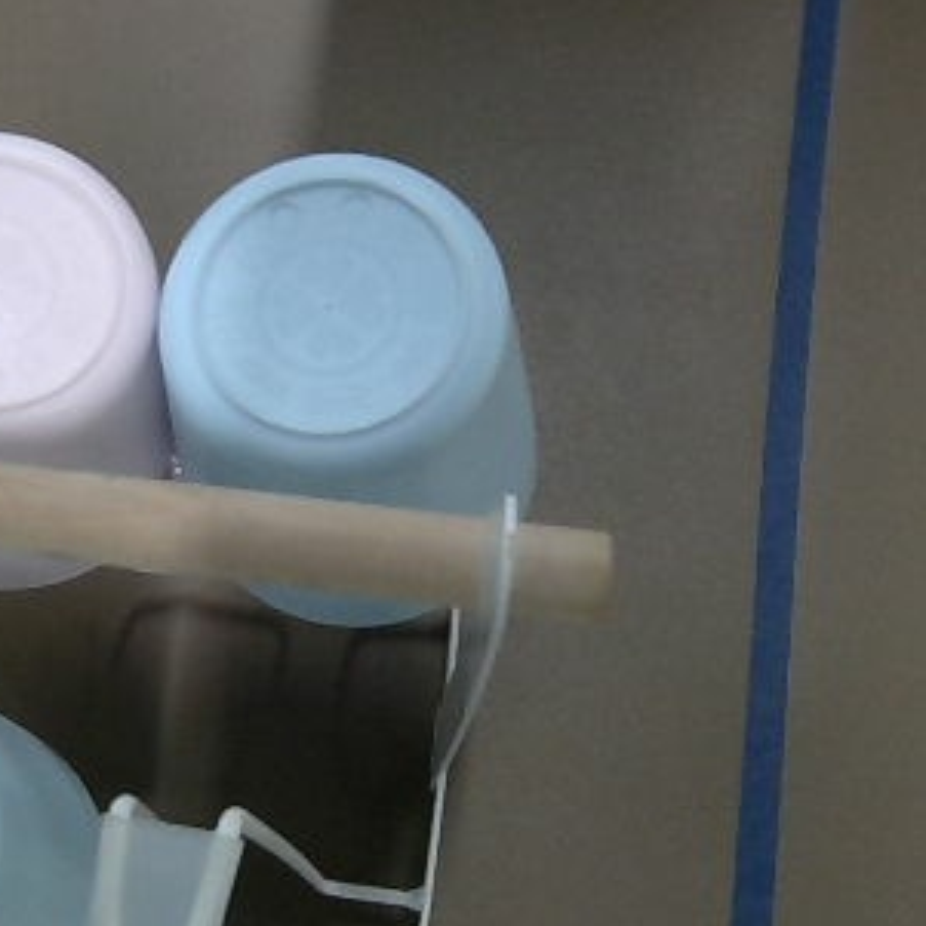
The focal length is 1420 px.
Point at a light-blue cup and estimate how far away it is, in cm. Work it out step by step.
Location: (343, 358)
Edge pixels: (161, 333), (515, 333)
Size in the image = 515 - 161 = 354 px
Physical size ≈ 5.7 cm
Depth = focal length · physical size / size in the image = 1420 · 5.7 / 354 = 22.9 cm
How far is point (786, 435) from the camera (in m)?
0.389
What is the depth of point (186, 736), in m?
0.372
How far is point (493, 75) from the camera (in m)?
0.427
